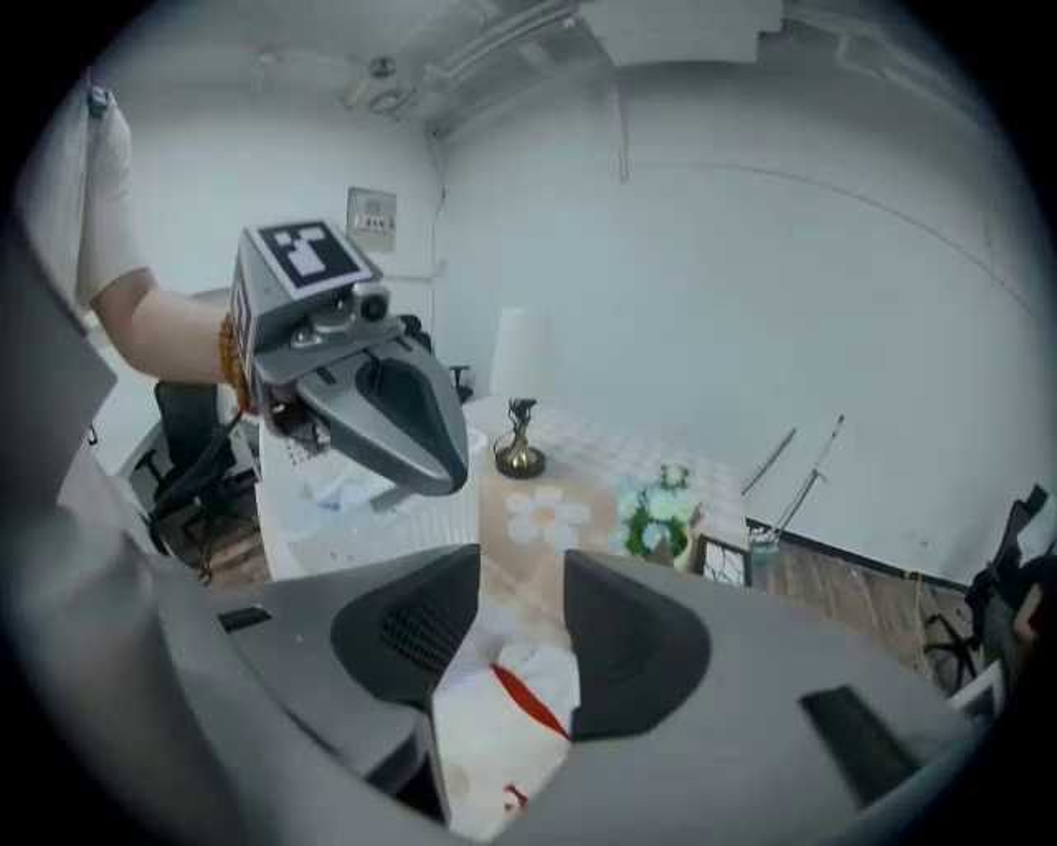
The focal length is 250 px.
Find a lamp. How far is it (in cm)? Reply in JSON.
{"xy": [519, 357], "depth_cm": 48.8}
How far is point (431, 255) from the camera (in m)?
2.122
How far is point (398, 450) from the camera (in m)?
0.117
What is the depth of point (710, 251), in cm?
101.2
